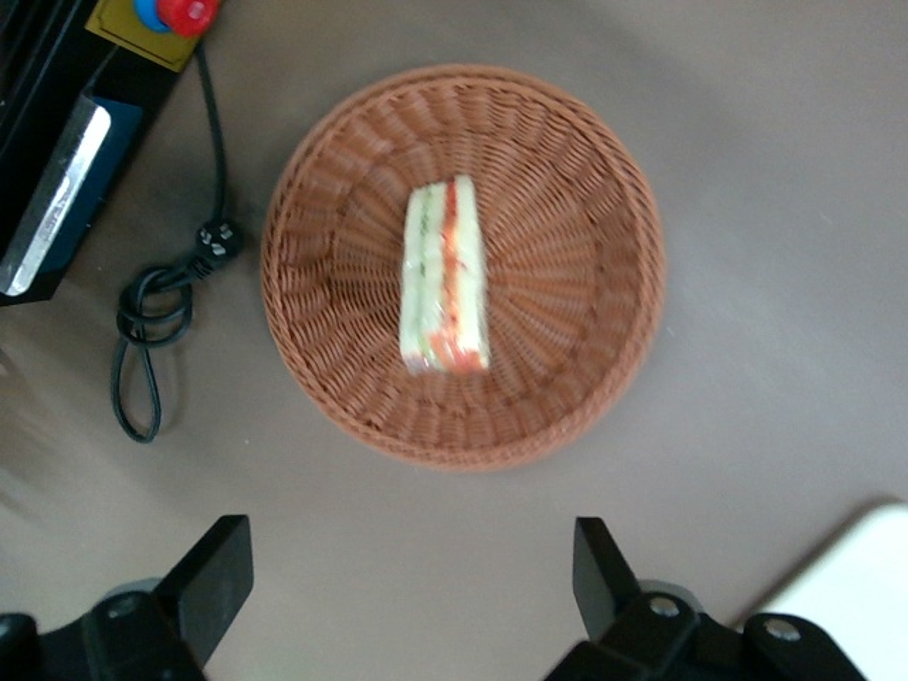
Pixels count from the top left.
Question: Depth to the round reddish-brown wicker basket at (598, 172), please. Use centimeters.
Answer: Around 38.6 cm.

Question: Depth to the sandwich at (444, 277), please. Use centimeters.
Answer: Around 35.3 cm.

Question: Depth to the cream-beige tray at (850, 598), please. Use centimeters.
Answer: Around 47.3 cm.

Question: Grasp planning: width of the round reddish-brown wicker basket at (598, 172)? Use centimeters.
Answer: Around 29.0 cm.

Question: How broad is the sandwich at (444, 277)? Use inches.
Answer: Around 2.1 in.

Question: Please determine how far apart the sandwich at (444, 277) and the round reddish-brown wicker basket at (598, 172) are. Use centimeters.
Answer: Around 13.7 cm.

